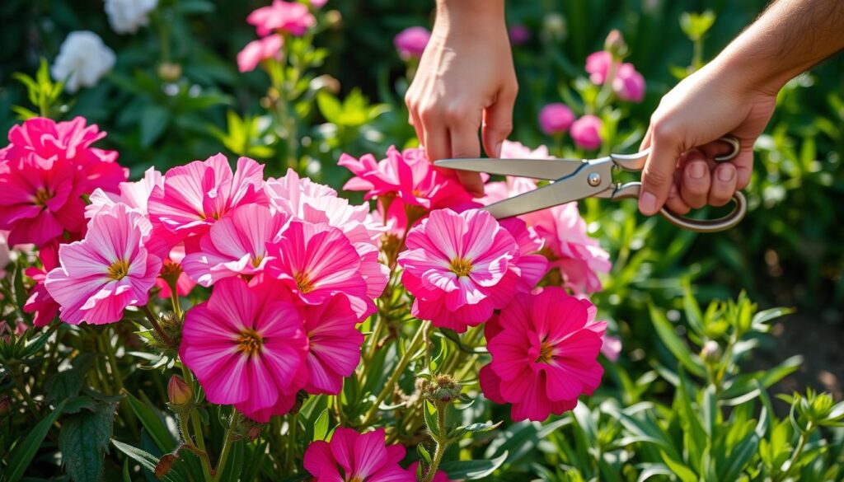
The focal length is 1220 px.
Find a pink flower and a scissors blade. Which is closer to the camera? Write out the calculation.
Pink flower: at (246, 348), depth: about 67.3 cm
Scissors blade: at (517, 166), depth: about 83.6 cm
Compare the depths: 67.3 < 83.6
Closer: pink flower
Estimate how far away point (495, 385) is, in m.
0.737
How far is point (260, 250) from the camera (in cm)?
68.8
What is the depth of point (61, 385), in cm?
78.7
